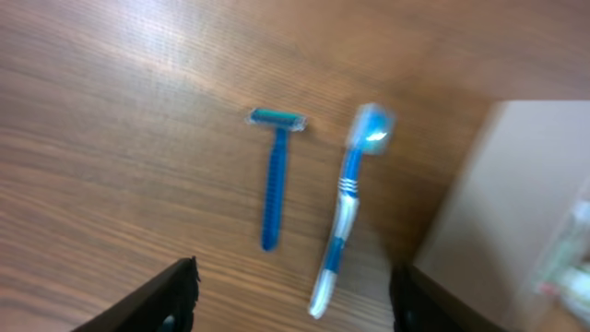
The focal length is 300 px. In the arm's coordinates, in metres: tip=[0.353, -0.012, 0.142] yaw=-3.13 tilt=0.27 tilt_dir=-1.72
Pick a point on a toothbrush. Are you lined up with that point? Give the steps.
Toothbrush: pixel (371, 128)
Where the gripper would land: (286, 173)
Error right in the picture ~ 0.066 m
Error up in the picture ~ 0.037 m
Picture right, in the arm's axes = (cos(yaw), sin(yaw)) = (cos(-3.13), sin(-3.13)) = (-1.000, -0.012)
Picture up, in the arm's axes = (-sin(yaw), cos(yaw)) = (0.012, -1.000)
Move = error right * picture right + error up * picture up = 0.066 * (-1.000, -0.012) + 0.037 * (0.012, -1.000) = (-0.066, -0.038) m
Goal = tip + move = (0.353, -0.012) + (-0.066, -0.038) = (0.287, -0.050) m
Length of the move = sqrt((-0.066)**2 + (-0.038)**2) = 0.076 m
Lined up (within 0.02 m)? 0.076 >= 0.02, so no
